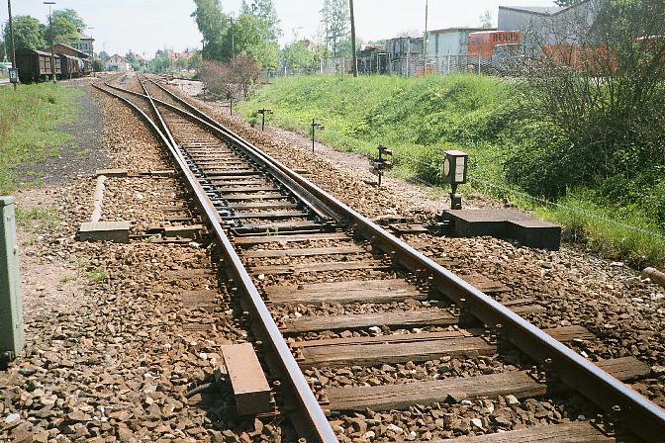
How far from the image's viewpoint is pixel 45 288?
5.73 m

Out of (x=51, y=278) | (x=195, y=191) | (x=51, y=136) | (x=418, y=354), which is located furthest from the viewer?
(x=51, y=136)

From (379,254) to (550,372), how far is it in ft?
9.51

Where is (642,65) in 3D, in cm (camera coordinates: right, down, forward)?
(466, -234, 1014)

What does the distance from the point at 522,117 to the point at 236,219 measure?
6.61m

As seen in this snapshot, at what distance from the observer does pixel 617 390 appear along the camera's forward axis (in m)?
3.57

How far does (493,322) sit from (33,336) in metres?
3.22

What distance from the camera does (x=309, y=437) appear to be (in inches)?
133

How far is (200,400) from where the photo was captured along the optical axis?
12.5 feet

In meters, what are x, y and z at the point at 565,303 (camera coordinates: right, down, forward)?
(1.88, 0.66, 5.44)

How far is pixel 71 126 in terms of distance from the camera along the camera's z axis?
2156cm

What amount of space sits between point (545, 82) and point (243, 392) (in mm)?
9379

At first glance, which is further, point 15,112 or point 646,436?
point 15,112

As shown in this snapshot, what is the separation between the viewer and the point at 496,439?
3363mm

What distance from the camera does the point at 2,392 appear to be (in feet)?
12.6

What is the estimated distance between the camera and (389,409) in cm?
373

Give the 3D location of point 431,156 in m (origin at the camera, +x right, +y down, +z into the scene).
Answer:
(1.93, -1.26, 13.09)

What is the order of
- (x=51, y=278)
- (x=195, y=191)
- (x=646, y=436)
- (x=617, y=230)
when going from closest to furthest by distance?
(x=646, y=436)
(x=51, y=278)
(x=617, y=230)
(x=195, y=191)

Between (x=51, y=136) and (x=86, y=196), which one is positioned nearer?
(x=86, y=196)

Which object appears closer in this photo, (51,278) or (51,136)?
(51,278)

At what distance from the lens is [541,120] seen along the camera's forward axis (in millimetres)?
12023

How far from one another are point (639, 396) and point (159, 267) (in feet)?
14.1

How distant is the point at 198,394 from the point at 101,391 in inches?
22.1
